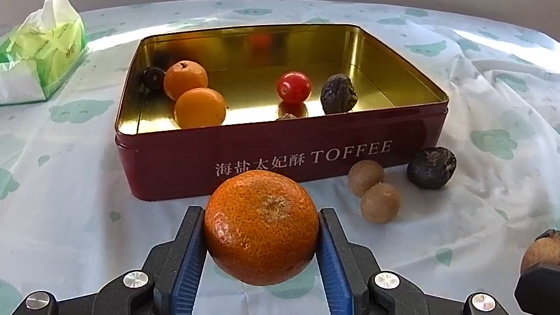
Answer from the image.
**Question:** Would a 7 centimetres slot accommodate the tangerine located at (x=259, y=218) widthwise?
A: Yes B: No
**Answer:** A

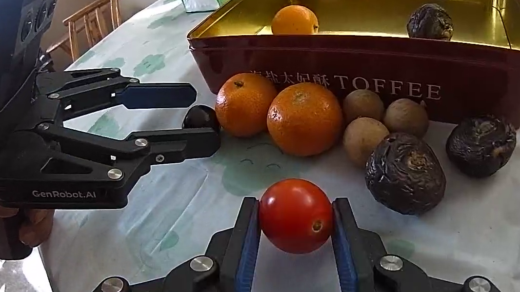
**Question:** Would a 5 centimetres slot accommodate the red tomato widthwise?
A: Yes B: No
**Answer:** A

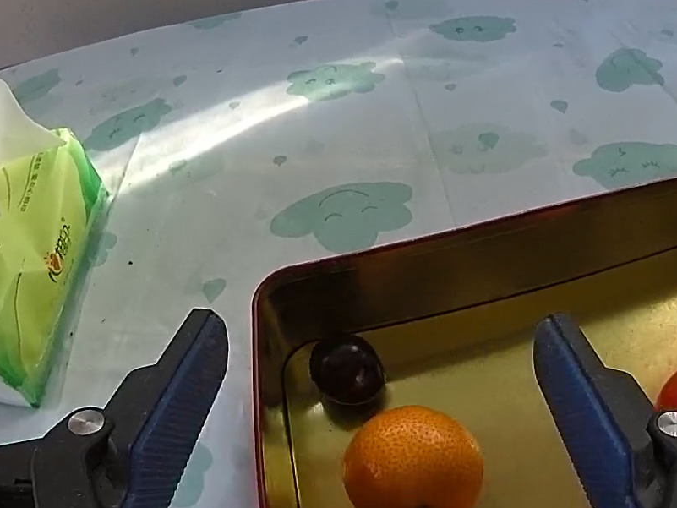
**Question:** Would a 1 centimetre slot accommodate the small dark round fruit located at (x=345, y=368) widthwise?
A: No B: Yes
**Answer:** A

